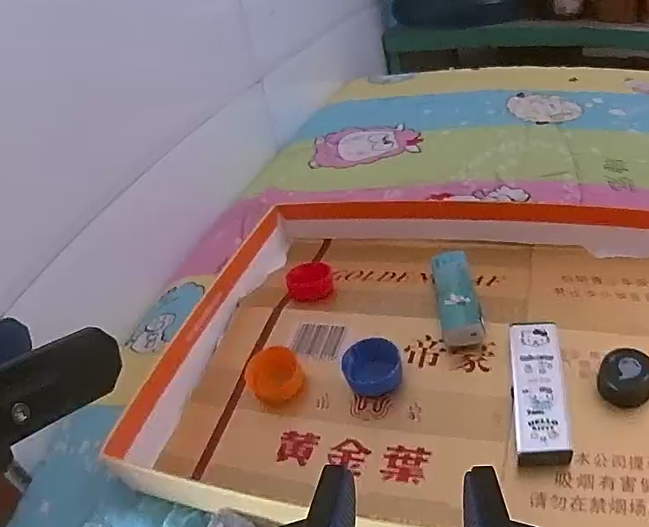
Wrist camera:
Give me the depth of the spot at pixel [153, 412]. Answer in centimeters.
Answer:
I'd say 28 cm.
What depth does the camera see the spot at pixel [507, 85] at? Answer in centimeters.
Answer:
Its depth is about 63 cm.
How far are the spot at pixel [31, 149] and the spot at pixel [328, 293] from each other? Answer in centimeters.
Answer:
They're about 22 cm apart.
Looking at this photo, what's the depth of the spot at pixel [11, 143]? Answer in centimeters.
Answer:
The spot at pixel [11, 143] sits about 30 cm away.
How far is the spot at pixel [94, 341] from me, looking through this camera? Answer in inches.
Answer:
I'd estimate 5 in.
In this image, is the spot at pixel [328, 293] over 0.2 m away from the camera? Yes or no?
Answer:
yes
